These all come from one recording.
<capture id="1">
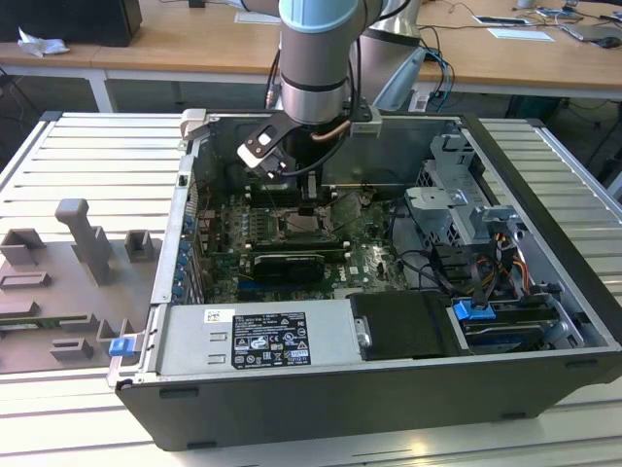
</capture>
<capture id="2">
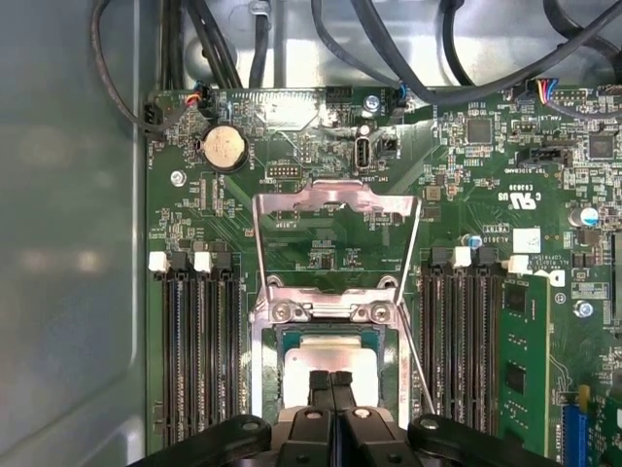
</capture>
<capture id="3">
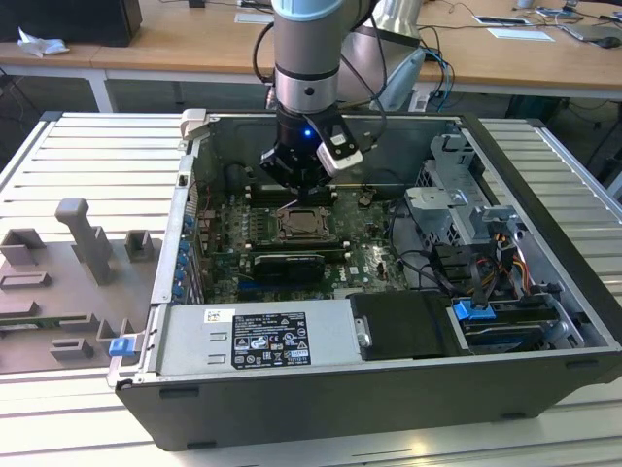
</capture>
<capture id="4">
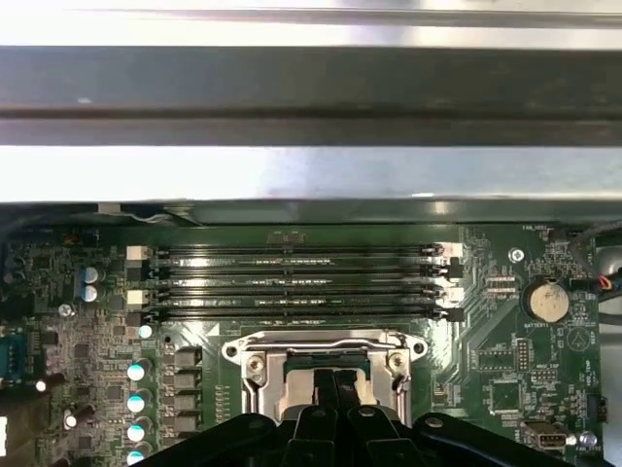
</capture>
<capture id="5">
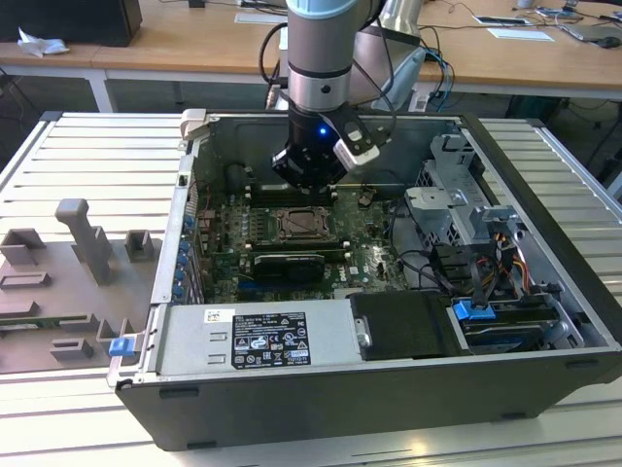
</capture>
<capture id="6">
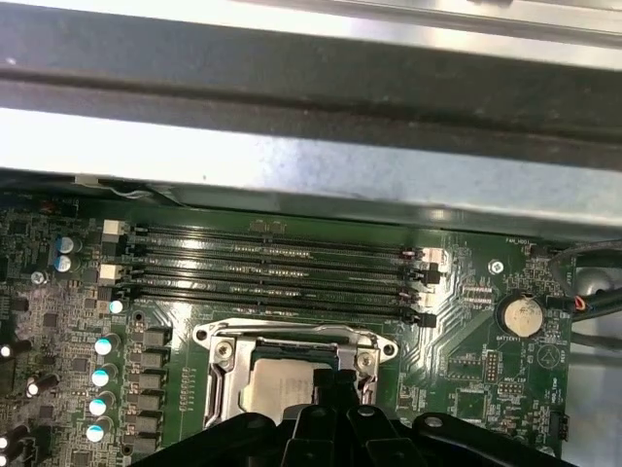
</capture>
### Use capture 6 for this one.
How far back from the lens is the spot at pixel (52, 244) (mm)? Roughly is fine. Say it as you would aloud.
One hundred eighty-nine millimetres

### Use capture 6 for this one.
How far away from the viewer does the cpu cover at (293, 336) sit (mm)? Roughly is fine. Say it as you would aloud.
One hundred ninety-one millimetres

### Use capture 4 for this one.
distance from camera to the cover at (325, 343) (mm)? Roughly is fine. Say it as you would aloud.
One hundred ninety-one millimetres

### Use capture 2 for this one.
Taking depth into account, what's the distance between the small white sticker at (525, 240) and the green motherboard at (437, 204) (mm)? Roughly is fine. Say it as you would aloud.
Forty-five millimetres

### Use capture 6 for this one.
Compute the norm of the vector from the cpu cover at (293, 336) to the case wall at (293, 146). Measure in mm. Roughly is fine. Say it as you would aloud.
One hundred fifty-eight millimetres

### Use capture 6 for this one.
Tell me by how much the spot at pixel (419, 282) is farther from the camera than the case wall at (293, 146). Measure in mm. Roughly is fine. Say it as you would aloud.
One hundred forty-one millimetres

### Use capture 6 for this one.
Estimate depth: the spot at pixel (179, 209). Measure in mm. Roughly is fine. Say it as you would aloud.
One hundred ninety-one millimetres

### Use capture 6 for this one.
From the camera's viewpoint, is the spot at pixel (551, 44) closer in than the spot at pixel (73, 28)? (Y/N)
N

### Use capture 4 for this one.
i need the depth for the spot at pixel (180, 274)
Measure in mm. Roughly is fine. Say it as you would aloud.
One hundred ninety millimetres

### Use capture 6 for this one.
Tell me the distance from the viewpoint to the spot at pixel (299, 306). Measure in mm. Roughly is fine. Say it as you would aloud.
One hundred ninety-two millimetres

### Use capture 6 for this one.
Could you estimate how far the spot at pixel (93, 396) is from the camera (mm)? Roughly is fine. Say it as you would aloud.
One hundred eighty-eight millimetres

